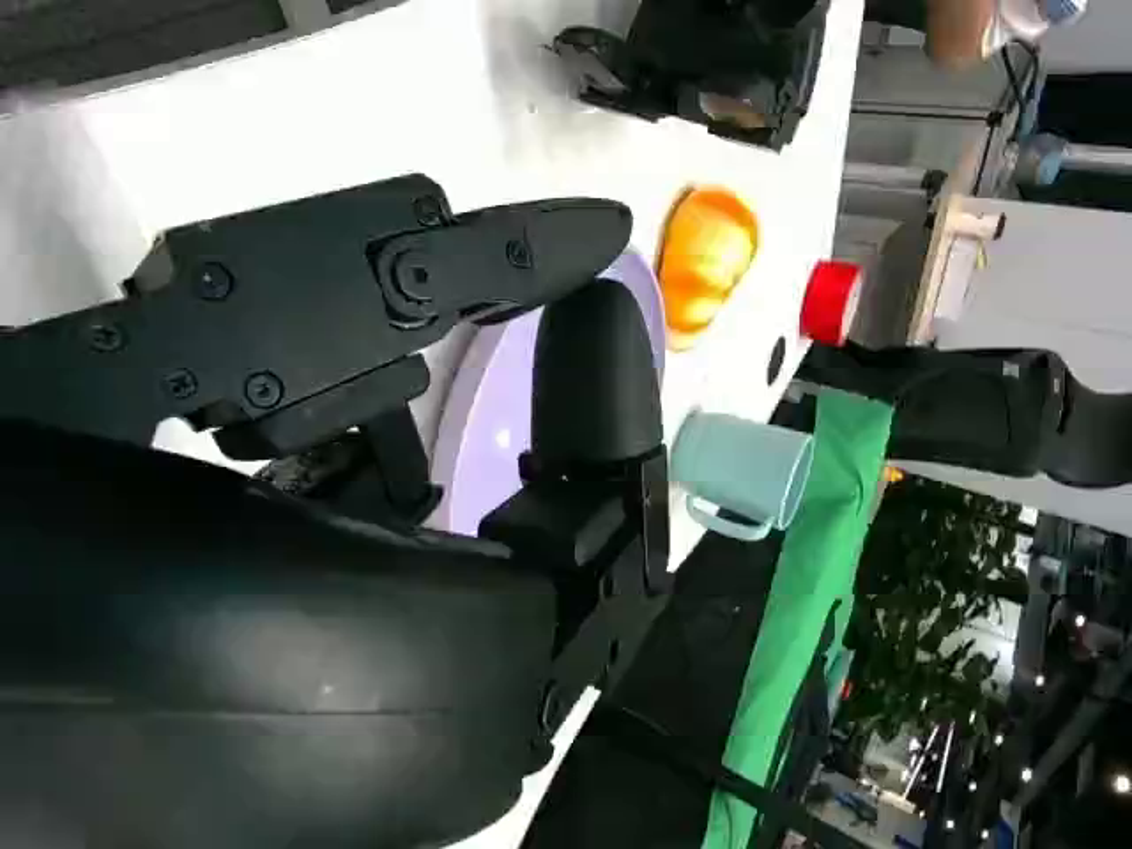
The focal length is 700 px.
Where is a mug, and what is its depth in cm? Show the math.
Location: (741, 476)
Endpoints: (723, 532), (749, 420)
Size in the image = √((749 - 723)² + (532 - 420)²) = 115 px
Real size ≈ 9.1 cm
Distance from the camera = focal length × real size / size in the image = 700 × 9.1 / 115 = 55.4 cm
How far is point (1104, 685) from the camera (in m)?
4.08
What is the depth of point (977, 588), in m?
4.06
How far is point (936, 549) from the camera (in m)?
4.06
